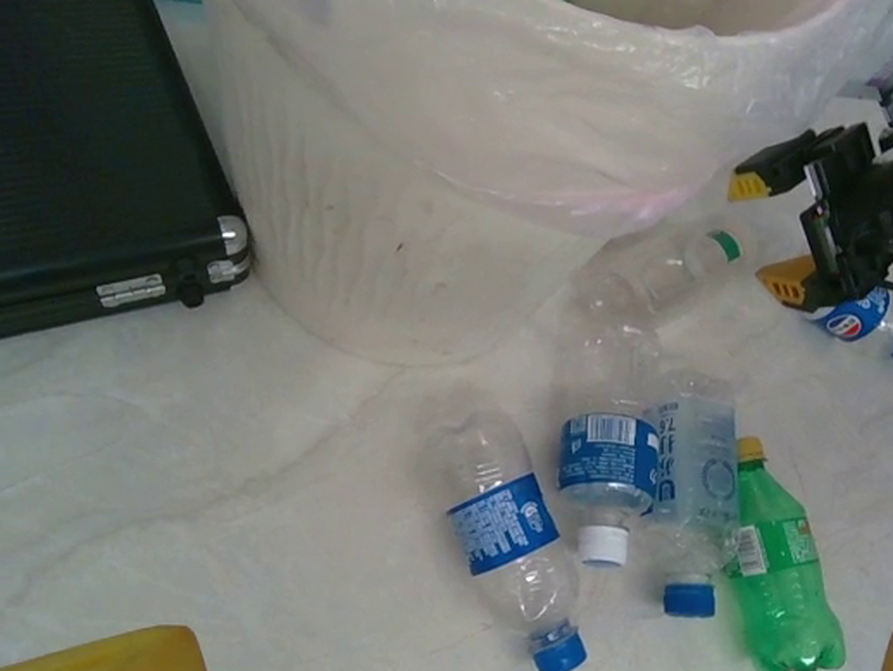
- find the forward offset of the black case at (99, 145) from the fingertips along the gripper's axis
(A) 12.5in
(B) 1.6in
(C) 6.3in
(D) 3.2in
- A
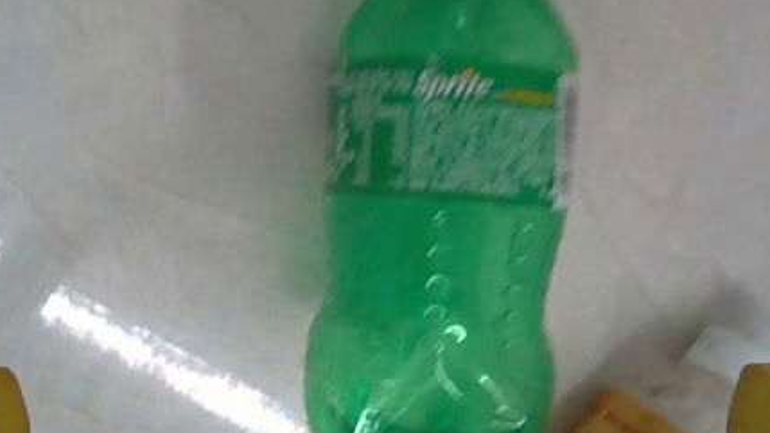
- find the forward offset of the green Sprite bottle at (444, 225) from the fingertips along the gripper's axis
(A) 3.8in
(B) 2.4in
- B
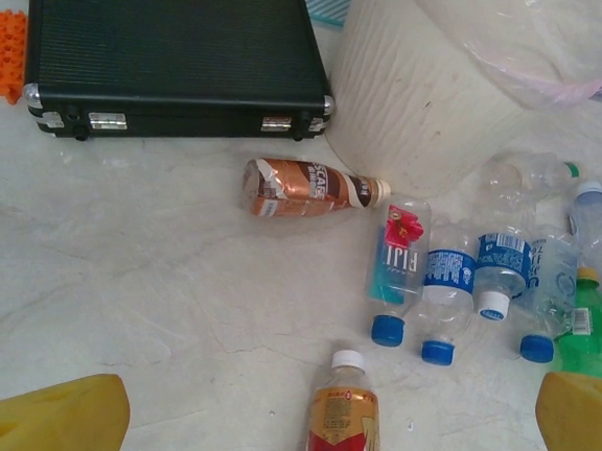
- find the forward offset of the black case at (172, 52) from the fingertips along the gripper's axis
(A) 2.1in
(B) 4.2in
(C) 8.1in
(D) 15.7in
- D
